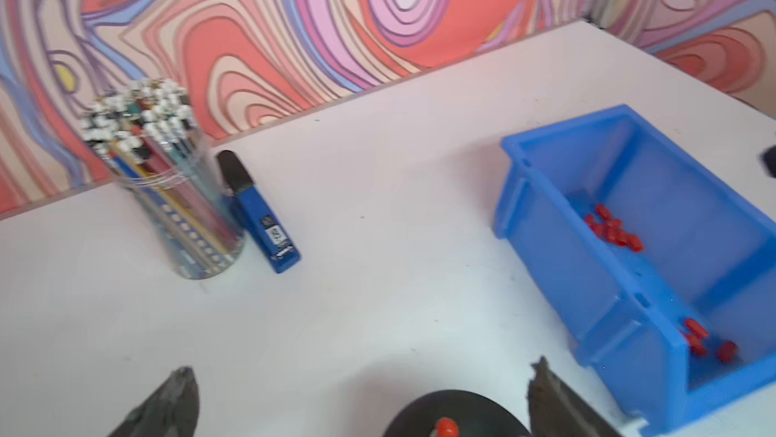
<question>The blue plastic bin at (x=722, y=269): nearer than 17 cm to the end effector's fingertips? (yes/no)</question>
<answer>No.</answer>
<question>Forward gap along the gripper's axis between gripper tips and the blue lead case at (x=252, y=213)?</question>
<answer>Approximately 11.4 in.</answer>
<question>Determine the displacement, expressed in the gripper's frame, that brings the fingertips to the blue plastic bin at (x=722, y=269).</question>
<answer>12.9 in to the right / 5.3 in down / 8.0 in forward.</answer>
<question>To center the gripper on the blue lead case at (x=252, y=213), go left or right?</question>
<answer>Left.</answer>
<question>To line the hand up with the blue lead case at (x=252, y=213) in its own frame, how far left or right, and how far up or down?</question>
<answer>4.5 in to the left / 5.2 in down.</answer>
